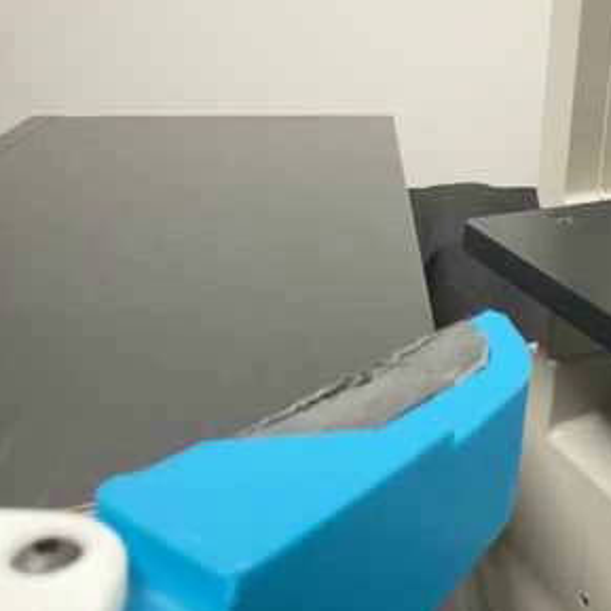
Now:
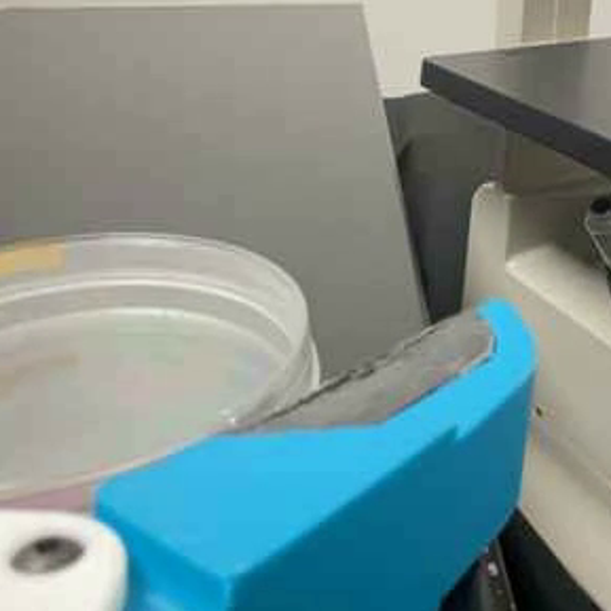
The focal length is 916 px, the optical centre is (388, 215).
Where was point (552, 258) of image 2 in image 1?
[600, 431]
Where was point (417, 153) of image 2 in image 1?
[448, 266]
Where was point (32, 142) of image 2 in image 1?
[55, 310]
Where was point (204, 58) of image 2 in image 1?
[233, 191]
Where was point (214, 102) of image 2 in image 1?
[245, 254]
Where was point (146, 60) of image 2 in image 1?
[175, 193]
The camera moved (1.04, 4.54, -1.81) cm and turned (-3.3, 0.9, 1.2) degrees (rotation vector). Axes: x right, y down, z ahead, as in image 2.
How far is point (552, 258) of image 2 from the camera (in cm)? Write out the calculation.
In image 1: (600, 431)
Lens distortion: small
Corrected for the turn = (600, 431) rotated by (3.3, -0.9, -1.2) degrees = (586, 371)
Shift in y = 371 - 258 = 113 px
Pixels from centre = 371 - 215 = 156 px
Depth = (focal length * move down - pixels from centre * move ahead) / shift = (916 * 4.54 - 156 * (-1.81)) / 113 = (4158.64 - (-282.36)) / 113 = 4441 / 113 = 39.3 cm
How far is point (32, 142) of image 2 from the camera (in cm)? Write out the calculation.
In image 1: (55, 310)
Lens distortion: small
Corrected for the turn = (55, 310) rotated by (3.3, -0.9, -1.2) degrees = (42, 264)
Shift in y = 264 - 142 = 122 px
Pixels from centre = 264 - 215 = 49 px
Depth = (focal length * move down - pixels from centre * move ahead) / shift = (916 * 4.54 - 49 * (-1.81)) / 122 = (4158.64 - (-88.69)) / 122 = 4247.33 / 122 = 34.8 cm
